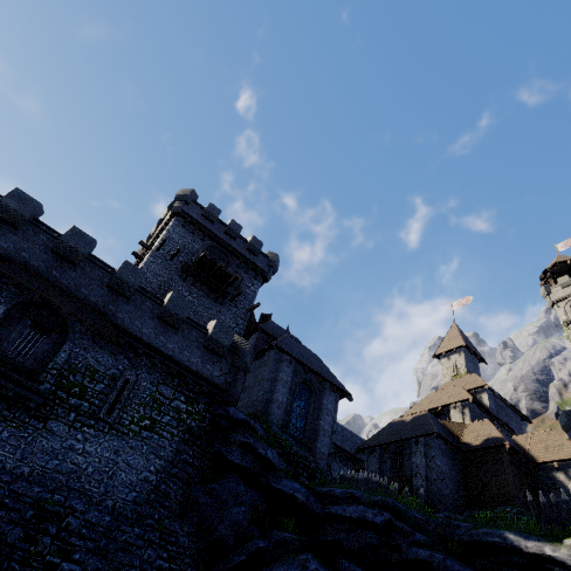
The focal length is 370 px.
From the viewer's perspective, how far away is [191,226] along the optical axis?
33.0 meters

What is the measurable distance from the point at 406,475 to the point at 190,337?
17683 millimetres

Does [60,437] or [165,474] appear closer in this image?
[60,437]

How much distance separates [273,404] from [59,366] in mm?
11707

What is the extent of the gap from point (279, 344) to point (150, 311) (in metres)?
8.78

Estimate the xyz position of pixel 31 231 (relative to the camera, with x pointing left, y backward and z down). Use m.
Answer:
(12.38, -17.48, -2.59)

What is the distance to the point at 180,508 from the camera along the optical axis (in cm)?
1606

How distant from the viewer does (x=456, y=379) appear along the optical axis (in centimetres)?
4023

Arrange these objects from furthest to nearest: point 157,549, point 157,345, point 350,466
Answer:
point 350,466
point 157,345
point 157,549

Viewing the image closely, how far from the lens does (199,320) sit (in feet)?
94.2

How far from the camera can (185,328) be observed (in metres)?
20.5

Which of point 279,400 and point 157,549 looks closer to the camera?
point 157,549

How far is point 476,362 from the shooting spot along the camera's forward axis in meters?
44.6

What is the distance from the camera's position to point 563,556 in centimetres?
1513

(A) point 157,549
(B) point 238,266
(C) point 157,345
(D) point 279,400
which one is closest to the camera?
(A) point 157,549

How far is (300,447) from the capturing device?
2184cm

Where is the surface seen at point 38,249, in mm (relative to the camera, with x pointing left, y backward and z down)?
(11900, -17261, -1667)

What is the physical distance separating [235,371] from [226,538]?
8.24 meters

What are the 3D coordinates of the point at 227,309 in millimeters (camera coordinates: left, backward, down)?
(4932, -31068, 2114)

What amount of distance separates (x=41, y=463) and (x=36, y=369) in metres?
4.00

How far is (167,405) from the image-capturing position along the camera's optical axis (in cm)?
1812

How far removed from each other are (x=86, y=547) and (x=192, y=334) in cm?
1054

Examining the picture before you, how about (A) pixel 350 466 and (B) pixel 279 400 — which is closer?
(B) pixel 279 400
